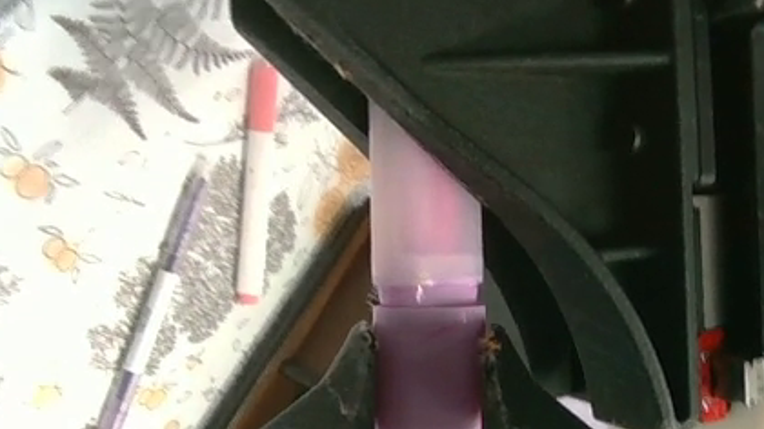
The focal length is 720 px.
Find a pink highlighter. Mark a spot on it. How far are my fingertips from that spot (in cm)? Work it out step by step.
Where the fingertips would meet: at (434, 340), depth ≈ 14.9 cm
Pink highlighter: at (426, 220), depth ≈ 13.8 cm
Forward = object depth - fingertip depth = 13.8 - 14.9 = -1.1 cm
Right of the fingertips ≈ -0.1 cm
Down from the fingertips ≈ -2.4 cm
Total distance = √(forward² + right² + down²) = √((-1.1)² + (-0.1)² + (-2.4)²) = 2.6 cm
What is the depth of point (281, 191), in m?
0.383
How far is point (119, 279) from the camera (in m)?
0.310
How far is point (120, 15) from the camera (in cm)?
27.3
